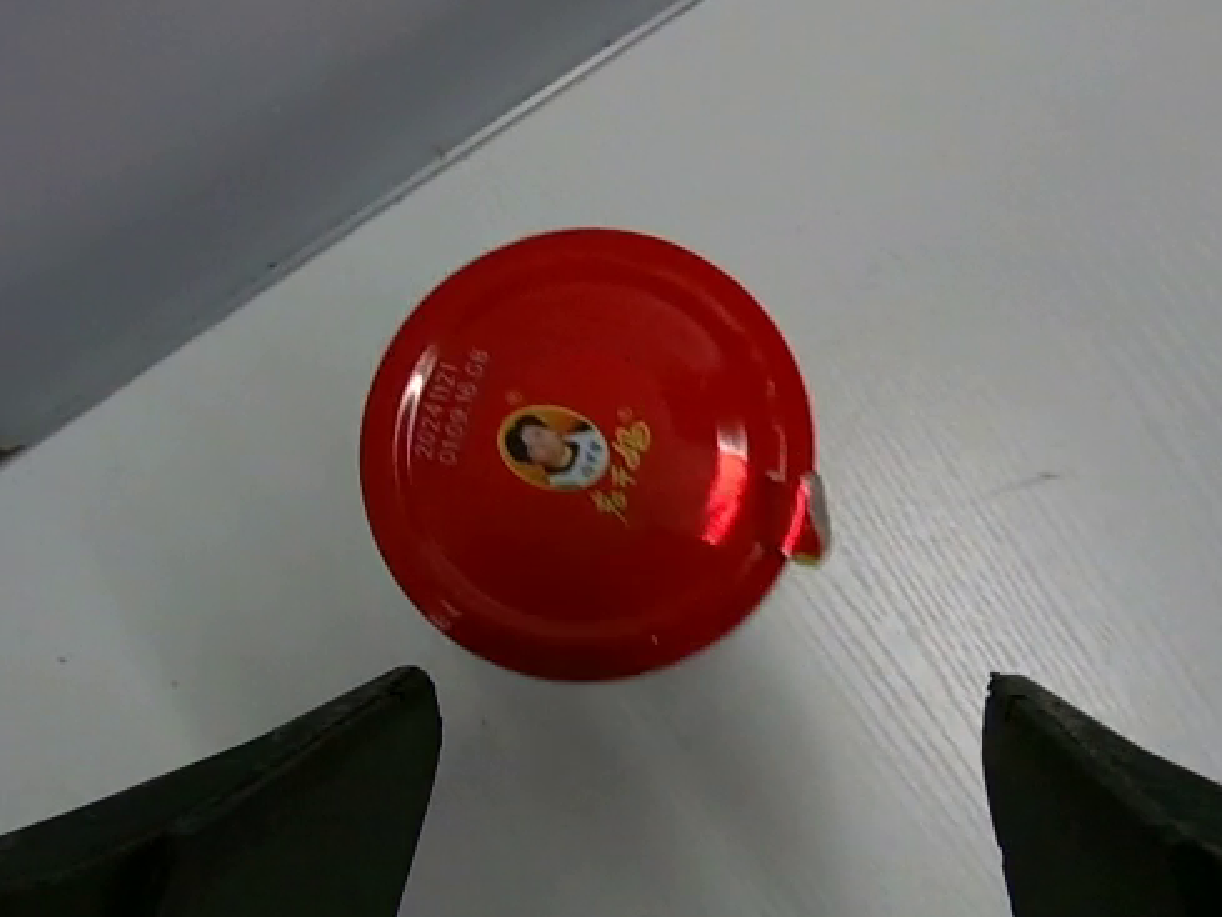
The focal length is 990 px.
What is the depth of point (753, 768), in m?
0.270
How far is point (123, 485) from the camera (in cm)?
27.3
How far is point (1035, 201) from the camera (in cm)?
27.5
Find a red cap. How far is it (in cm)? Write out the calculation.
Location: (591, 485)
Endpoints: (369, 509), (805, 400)
Size in pixels = sqrt((805 - 369)^2 + (509 - 400)^2) = 449 px
Physical size: about 6.3 cm
Depth = focal length * physical size / size in pixels = 990 * 6.3 / 449 = 13.9 cm
